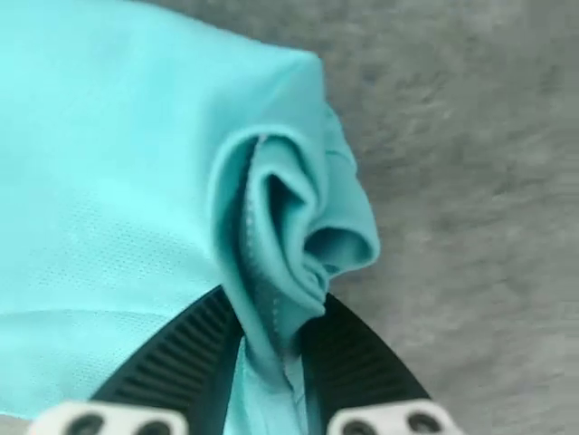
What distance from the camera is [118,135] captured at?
119 millimetres

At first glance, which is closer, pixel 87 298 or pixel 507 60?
pixel 507 60

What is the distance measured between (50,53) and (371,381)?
0.385ft

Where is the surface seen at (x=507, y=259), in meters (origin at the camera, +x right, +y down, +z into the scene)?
(0.074, 0.015, 0.146)

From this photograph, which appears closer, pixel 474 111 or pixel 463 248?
pixel 474 111

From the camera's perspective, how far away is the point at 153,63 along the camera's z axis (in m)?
0.111

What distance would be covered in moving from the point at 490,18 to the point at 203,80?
81 mm

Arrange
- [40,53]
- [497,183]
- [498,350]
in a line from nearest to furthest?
[40,53]
[497,183]
[498,350]

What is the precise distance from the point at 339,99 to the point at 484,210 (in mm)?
62

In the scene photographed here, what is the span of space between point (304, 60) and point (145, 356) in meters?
0.084

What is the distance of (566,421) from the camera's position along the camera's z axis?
0.594 ft

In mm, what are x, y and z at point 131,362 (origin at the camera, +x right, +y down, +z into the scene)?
(-36, 31, 89)

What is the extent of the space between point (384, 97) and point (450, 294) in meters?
0.078

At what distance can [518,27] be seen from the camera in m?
0.114

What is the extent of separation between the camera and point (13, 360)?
15.2 cm

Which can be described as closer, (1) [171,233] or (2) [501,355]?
(1) [171,233]

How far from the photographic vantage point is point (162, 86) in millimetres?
113

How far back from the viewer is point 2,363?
0.499ft

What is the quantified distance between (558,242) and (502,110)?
0.053m

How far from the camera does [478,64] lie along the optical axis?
119 mm

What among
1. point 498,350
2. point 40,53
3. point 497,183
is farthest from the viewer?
point 498,350

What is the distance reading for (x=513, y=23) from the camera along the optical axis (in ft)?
0.373

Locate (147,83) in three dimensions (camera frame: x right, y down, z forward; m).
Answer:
(-0.042, -0.037, 0.113)
